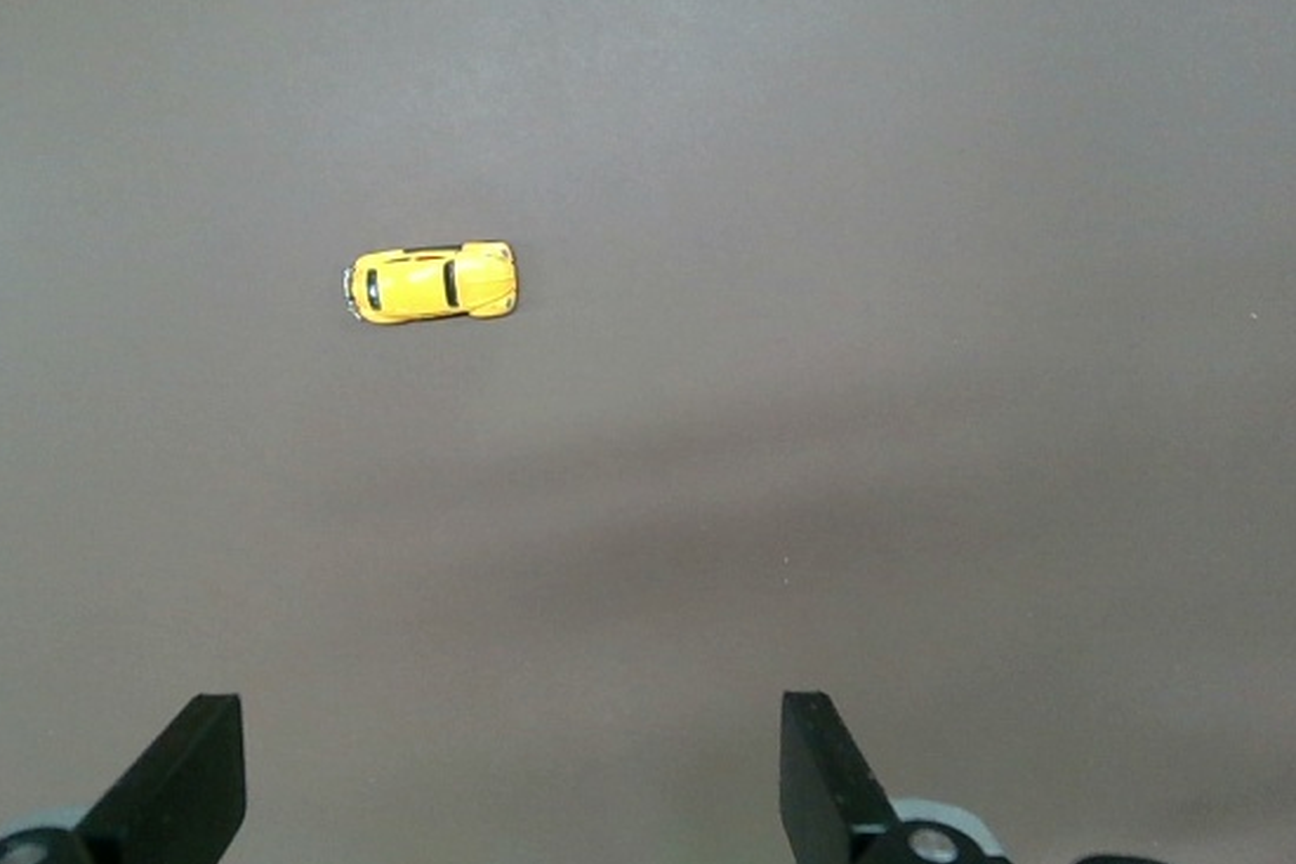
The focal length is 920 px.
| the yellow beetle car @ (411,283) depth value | 56.7 cm. |
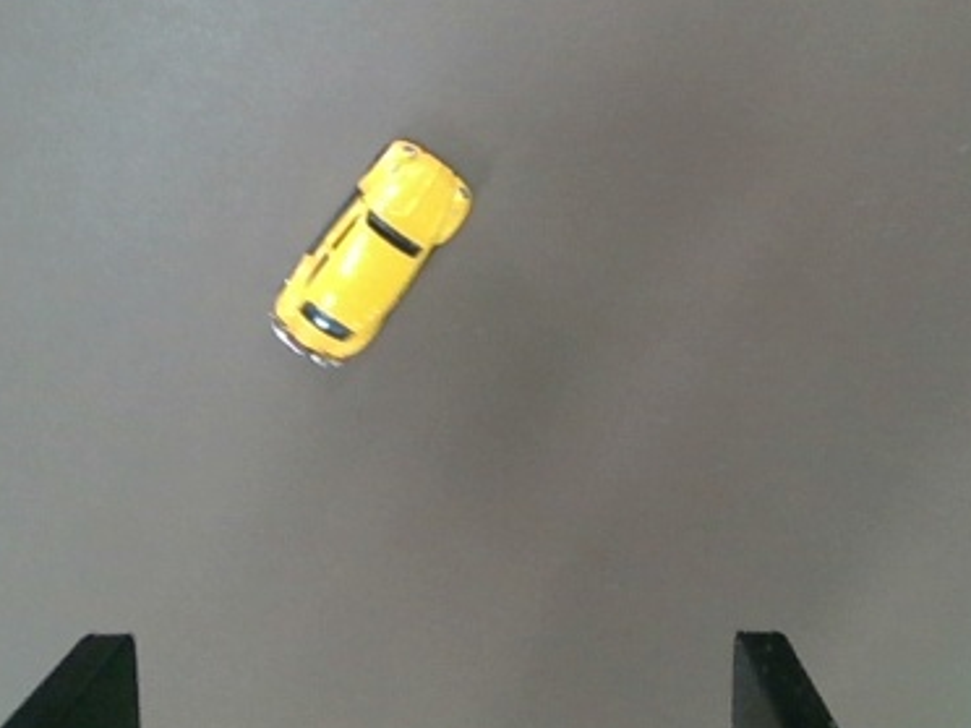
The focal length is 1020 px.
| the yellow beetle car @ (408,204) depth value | 44.5 cm. |
